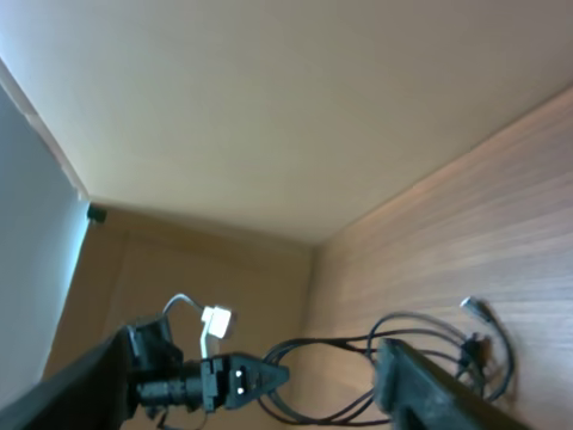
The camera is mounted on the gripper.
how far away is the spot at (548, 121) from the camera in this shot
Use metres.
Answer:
Depth: 0.460 metres.
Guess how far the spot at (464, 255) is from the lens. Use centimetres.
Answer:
About 54.7 centimetres from the camera.
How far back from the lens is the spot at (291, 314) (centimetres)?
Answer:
The camera is 123.5 centimetres from the spot at (291, 314).
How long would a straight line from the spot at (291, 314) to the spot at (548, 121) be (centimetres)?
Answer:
92.6 centimetres or so.
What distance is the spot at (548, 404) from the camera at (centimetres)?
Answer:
37.8 centimetres.
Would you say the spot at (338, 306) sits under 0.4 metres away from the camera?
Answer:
No
